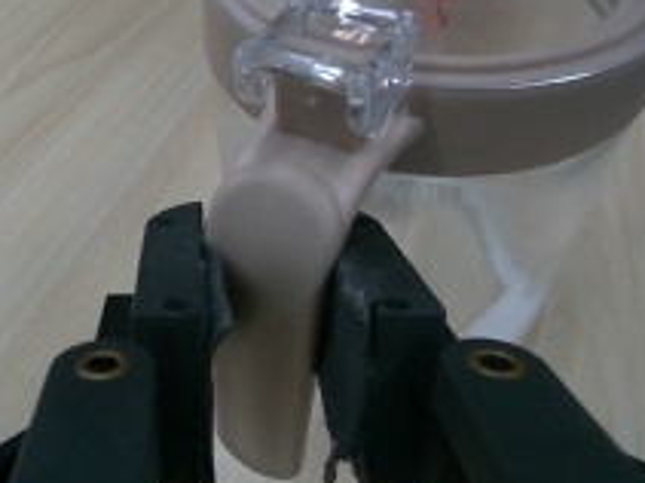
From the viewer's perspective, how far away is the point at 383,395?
7.9 centimetres

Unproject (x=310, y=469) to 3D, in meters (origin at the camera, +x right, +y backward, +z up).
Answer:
(-0.003, -0.154, -0.051)

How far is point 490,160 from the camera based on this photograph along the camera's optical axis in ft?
0.28

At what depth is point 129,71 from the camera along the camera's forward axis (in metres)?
0.24

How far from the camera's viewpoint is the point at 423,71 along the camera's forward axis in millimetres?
78

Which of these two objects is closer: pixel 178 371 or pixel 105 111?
pixel 178 371

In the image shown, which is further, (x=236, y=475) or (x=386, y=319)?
(x=236, y=475)

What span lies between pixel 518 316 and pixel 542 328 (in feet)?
0.04

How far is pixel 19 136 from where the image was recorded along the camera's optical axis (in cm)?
22.0

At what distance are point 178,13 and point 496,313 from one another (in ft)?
0.60

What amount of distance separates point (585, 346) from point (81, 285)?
133 millimetres

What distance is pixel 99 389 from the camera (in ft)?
0.21

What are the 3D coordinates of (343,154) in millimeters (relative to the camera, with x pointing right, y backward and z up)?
(2, -76, 10)

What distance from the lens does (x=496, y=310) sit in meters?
0.17

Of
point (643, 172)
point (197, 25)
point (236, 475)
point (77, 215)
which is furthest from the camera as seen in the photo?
point (197, 25)

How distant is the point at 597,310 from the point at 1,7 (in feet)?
0.85

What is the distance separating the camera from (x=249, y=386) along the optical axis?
0.308 feet
